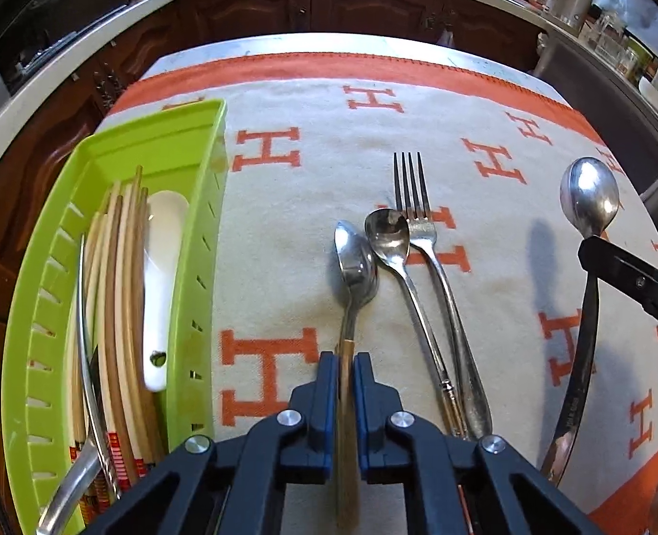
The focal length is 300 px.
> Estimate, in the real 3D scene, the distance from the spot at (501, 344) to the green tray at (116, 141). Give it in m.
Looks like 0.274 metres.
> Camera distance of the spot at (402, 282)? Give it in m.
Somewhere near 0.148 metres.
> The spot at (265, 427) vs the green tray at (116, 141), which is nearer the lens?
The spot at (265, 427) is closest.
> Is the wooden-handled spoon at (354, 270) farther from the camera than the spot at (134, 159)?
no
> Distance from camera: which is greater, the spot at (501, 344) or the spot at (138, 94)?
It's the spot at (138, 94).
